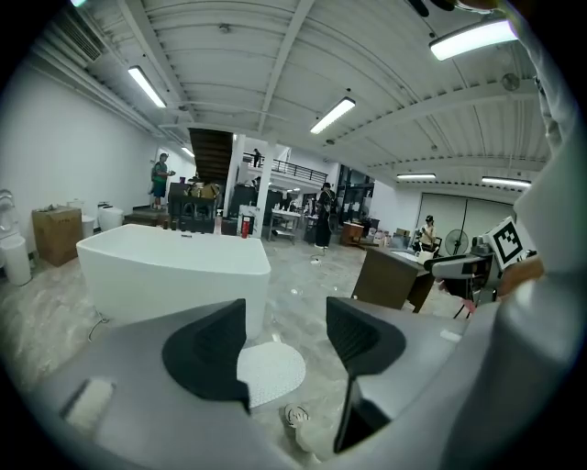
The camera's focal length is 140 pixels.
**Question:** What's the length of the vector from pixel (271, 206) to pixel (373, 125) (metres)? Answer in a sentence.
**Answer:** Measured point to point, pixel (271, 206) and pixel (373, 125) are 3.03 m apart.

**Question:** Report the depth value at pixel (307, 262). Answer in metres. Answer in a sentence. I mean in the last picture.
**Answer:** Pixel (307, 262) lies at roughly 2.60 m from the camera.

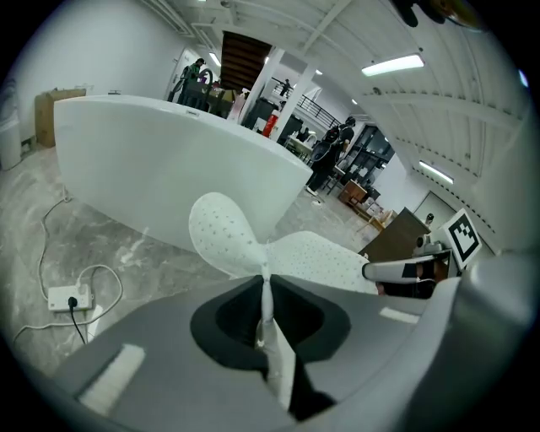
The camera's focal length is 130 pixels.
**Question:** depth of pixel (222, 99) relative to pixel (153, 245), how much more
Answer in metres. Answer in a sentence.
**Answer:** Along the viewing axis, pixel (222, 99) lies beyond pixel (153, 245) by 1.39 m.

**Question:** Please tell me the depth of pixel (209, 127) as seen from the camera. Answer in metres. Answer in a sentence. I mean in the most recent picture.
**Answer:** Measured from the camera, pixel (209, 127) is 0.28 m away.

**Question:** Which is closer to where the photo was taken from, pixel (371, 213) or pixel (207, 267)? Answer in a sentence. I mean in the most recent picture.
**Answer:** Of pixel (371, 213) and pixel (207, 267), the shallower in depth is pixel (207, 267).

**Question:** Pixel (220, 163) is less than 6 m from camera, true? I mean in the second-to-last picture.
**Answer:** Yes.

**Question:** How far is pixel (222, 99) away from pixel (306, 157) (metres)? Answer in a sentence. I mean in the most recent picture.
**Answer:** The straight-line distance between pixel (222, 99) and pixel (306, 157) is 2.29 m.

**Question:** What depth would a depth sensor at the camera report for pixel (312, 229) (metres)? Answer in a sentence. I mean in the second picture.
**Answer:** The distance from the camera to pixel (312, 229) is 1.36 m.

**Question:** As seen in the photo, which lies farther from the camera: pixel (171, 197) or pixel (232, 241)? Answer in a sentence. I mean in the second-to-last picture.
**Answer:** Of the two, pixel (171, 197) and pixel (232, 241), the farther is pixel (171, 197).

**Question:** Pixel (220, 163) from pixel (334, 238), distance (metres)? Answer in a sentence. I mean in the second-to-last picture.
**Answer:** The distance of pixel (220, 163) from pixel (334, 238) is about 4.71 m.

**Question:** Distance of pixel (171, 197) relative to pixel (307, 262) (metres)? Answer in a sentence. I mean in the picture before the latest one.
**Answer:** Pixel (307, 262) and pixel (171, 197) are 3.23 m apart.

